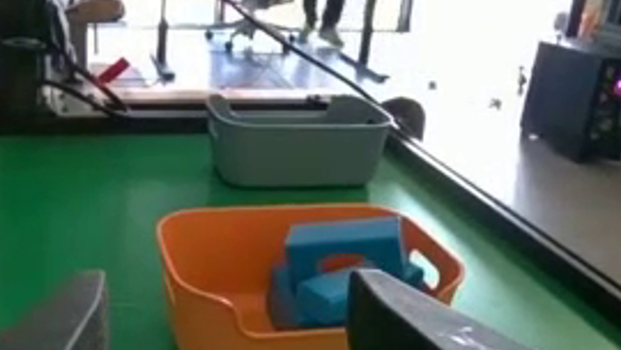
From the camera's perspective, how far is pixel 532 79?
3.828 m

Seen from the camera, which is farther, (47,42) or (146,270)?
(47,42)

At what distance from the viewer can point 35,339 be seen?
0.254ft

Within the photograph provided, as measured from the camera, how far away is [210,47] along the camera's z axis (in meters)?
3.790

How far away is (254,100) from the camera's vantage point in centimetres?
83.3

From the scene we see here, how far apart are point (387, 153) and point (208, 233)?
1.169 feet

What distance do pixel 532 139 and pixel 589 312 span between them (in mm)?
3494

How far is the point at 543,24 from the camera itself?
4.728 meters

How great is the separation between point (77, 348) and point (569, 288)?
1.615ft

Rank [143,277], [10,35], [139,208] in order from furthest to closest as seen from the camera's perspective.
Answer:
1. [10,35]
2. [139,208]
3. [143,277]

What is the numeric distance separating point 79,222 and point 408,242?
237 millimetres

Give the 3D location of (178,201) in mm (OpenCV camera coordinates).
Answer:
(-107, 21, 589)

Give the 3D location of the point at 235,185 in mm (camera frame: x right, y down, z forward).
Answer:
(-65, 9, 635)

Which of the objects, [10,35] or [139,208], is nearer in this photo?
[139,208]

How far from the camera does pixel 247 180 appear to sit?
2.051 ft

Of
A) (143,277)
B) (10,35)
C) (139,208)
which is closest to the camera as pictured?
(143,277)

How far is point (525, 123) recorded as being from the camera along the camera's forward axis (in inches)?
152.68

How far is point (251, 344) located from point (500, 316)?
0.192 metres

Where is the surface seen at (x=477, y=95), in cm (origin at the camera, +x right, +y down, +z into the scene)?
(86.2, -42.4, 423.3)

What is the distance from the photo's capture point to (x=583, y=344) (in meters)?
0.465

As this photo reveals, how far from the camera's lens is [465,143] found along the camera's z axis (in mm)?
3715

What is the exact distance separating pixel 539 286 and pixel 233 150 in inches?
9.79

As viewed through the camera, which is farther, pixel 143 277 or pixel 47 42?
pixel 47 42
